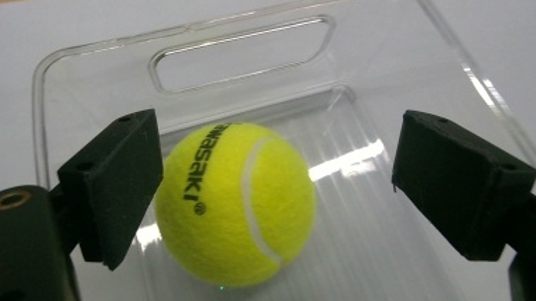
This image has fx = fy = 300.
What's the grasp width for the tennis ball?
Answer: 62mm.
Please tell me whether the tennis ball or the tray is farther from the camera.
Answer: The tray.
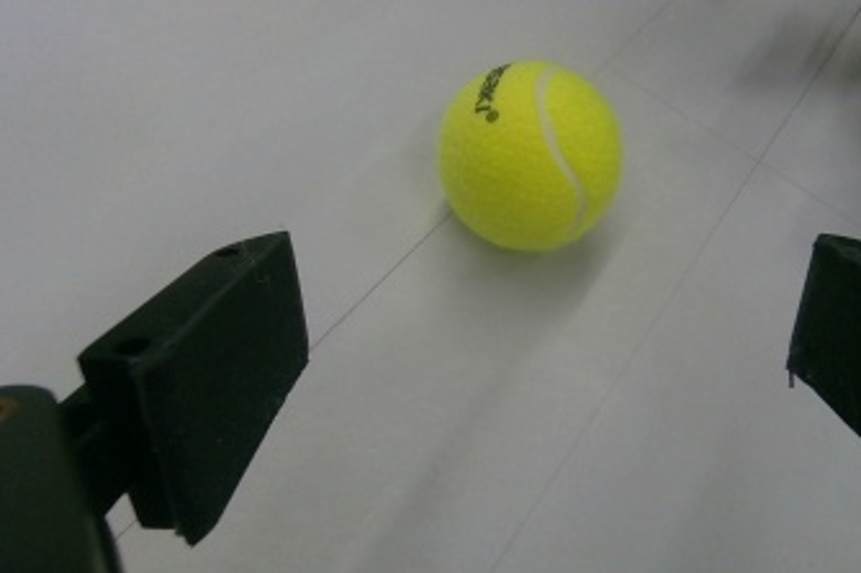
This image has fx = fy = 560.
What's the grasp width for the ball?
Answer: 62mm.
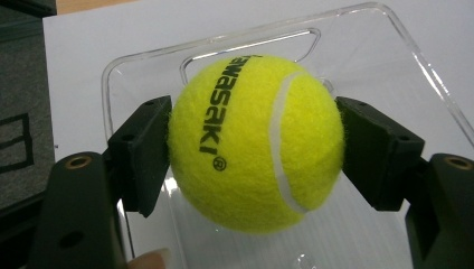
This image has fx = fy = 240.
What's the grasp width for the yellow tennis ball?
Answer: 67mm.
